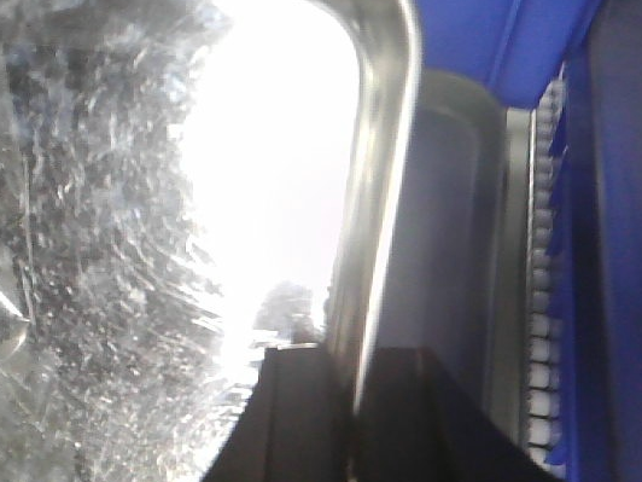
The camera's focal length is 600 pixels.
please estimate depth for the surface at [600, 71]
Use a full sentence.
Relative to the camera, the surface at [600, 71] sits at a depth of 12 inches.
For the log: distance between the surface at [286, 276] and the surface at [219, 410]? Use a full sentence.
The surface at [286, 276] and the surface at [219, 410] are 2 inches apart.
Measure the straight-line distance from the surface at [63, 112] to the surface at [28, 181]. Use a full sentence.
The vector from the surface at [63, 112] to the surface at [28, 181] has a length of 1 inch.
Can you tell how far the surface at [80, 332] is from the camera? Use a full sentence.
The z-distance from the camera to the surface at [80, 332] is 7 inches.
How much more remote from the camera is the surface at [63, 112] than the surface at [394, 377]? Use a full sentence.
The extra depth of the surface at [63, 112] over the surface at [394, 377] is 3 inches.
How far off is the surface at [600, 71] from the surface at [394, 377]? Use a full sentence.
The 3D distance between the surface at [394, 377] and the surface at [600, 71] comes to 11 inches.
